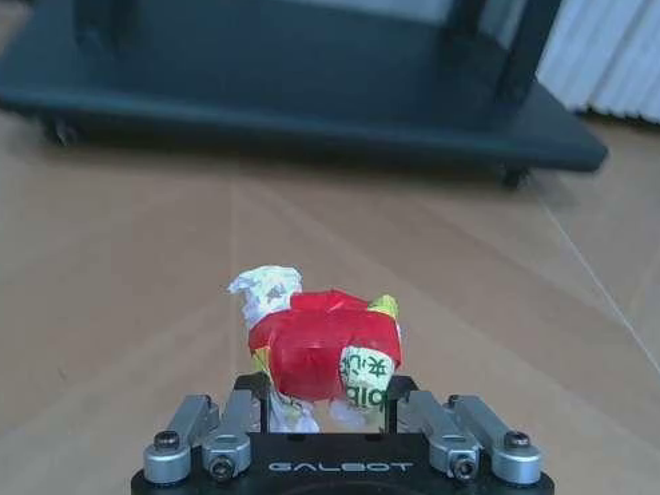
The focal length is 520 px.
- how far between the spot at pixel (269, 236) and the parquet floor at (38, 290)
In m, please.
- I get 0.214 m.
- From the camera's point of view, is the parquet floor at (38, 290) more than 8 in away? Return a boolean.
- True
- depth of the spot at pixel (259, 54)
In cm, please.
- Depth: 64.9 cm.
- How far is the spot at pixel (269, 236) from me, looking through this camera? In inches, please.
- 20.4 in, roughly.
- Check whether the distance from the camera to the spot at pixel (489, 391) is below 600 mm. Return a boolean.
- True
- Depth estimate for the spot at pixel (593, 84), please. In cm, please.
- 89.7 cm or so.
